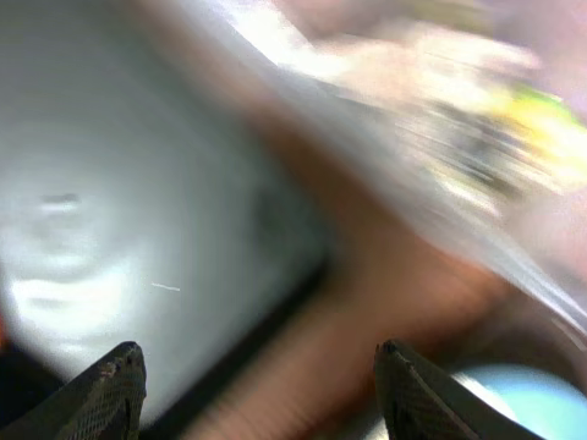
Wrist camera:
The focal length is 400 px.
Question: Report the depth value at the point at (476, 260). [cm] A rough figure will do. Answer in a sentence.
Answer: From the lens, the point at (476, 260) is about 27 centimetres away.

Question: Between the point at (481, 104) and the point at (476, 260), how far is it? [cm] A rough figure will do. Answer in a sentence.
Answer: The estimated distance from the point at (481, 104) to the point at (476, 260) is 10 centimetres.

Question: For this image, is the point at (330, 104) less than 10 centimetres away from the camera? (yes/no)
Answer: no

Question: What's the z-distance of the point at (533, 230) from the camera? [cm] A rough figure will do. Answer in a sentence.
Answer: The camera is separated from the point at (533, 230) by 28 centimetres.

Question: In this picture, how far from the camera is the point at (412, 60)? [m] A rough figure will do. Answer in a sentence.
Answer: The camera sees the point at (412, 60) at a depth of 0.24 metres.

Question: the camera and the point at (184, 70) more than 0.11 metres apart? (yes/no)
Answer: yes

